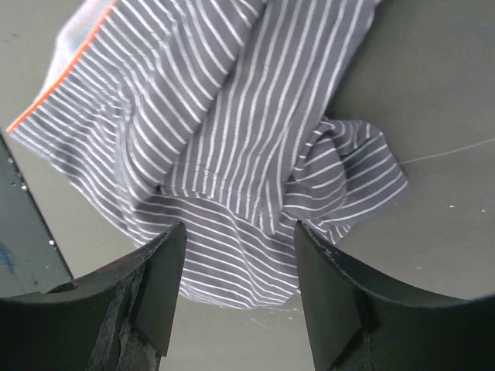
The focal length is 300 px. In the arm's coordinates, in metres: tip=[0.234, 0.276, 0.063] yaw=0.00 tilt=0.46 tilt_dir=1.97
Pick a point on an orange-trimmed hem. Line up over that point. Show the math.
Orange-trimmed hem: at (87, 42)
Going straight down, the gripper lands at: (249, 202)
Gap right in the image ≈ -0.086 m
Gap up in the image ≈ 0.082 m
Image right, in the arm's axes = (cos(yaw), sin(yaw)) = (cos(0.00), sin(0.00)) = (1.000, 0.000)
Image up, in the arm's axes = (-sin(yaw), cos(yaw)) = (0.000, 1.000)
Move = gap right × image right + gap up × image up = -0.086 × (1.000, 0.000) + 0.082 × (0.000, 1.000) = (-0.086, 0.082) m
Target = tip + move = (0.234, 0.276) + (-0.086, 0.082) = (0.148, 0.358) m
Length of the move = √((-0.086)² + 0.082²) = 0.119 m
Lined up to begin with (within 0.02 m)? 0.119 ≥ 0.02, so no
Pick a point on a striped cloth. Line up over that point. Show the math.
Striped cloth: at (182, 112)
Going straight down, the gripper lands at: (249, 202)
Gap right in the image ≈ -0.033 m
Gap up in the image ≈ 0.051 m
Image right, in the arm's axes = (cos(yaw), sin(yaw)) = (cos(0.00), sin(0.00)) = (1.000, 0.000)
Image up, in the arm's axes = (-sin(yaw), cos(yaw)) = (0.000, 1.000)
Move = gap right × image right + gap up × image up = -0.033 × (1.000, 0.000) + 0.051 × (0.000, 1.000) = (-0.033, 0.051) m
Target = tip + move = (0.234, 0.276) + (-0.033, 0.051) = (0.201, 0.327) m
Length of the move = √((-0.033)² + 0.051²) = 0.061 m
Lined up to begin with (within 0.02 m)? 0.061 ≥ 0.02, so no
